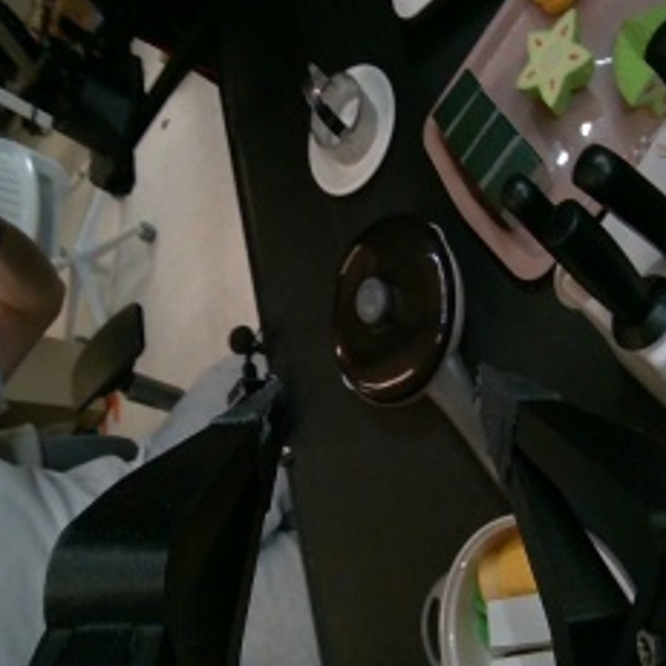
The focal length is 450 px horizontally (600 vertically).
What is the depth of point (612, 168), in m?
0.148
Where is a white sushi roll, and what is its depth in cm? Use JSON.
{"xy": [333, 96], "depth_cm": 40.4}
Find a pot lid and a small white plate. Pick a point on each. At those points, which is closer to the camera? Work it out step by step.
Pot lid: at (390, 298), depth ≈ 33.6 cm
Small white plate: at (358, 154), depth ≈ 41.9 cm
Compare the depths: 33.6 < 41.9
Closer to the camera: pot lid
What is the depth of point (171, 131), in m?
1.843
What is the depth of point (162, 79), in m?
0.647
